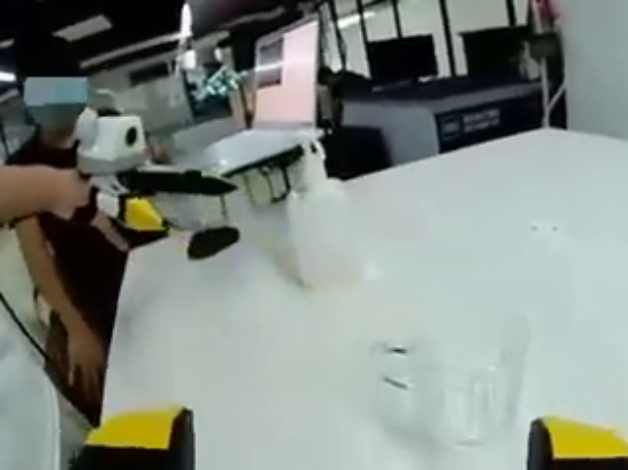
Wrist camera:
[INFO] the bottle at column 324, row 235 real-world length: 17.7cm
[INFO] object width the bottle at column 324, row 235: 7.3cm
